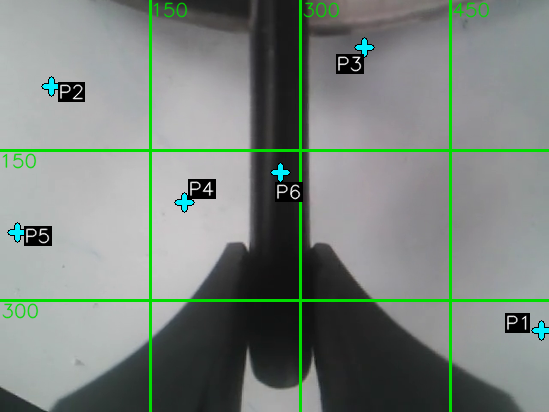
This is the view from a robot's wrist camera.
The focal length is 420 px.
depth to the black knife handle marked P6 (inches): 4
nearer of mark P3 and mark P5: mark P3
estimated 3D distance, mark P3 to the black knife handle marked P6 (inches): 2
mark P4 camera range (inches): 6
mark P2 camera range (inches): 5
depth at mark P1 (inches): 6
